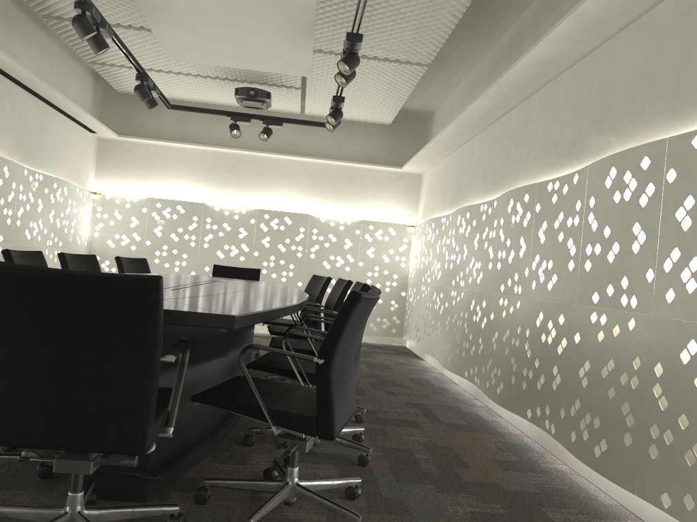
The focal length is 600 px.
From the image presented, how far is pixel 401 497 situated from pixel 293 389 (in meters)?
0.59

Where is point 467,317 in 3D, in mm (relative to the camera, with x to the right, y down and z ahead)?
(876, 417, 4426)

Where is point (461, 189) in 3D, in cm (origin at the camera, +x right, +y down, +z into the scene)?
(98, -63, 527)

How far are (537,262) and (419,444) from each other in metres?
1.25

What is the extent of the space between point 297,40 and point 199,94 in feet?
9.86

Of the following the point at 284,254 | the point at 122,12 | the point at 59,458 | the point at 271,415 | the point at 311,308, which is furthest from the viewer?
the point at 284,254

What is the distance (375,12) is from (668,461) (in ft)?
10.2

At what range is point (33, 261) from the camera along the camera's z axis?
10.8ft

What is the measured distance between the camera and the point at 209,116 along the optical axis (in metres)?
6.89

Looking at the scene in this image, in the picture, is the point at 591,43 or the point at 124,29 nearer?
the point at 591,43

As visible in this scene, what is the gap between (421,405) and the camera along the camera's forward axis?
152 inches

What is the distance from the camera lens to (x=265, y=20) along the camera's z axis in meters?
3.35

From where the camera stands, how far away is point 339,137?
23.0ft

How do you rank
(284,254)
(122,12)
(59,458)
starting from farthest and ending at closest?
(284,254) > (122,12) > (59,458)

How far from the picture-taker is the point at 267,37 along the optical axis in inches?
142

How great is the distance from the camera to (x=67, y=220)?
5.97 meters

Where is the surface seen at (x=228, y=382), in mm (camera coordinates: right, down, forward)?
(-414, 419, 2082)

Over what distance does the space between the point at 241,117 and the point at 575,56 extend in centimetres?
302

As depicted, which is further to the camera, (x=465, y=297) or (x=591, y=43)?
(x=465, y=297)

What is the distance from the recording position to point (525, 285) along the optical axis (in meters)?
3.42

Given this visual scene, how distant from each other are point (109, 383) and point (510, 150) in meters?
3.28

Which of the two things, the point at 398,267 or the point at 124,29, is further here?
the point at 398,267

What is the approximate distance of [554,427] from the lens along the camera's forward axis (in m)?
2.90
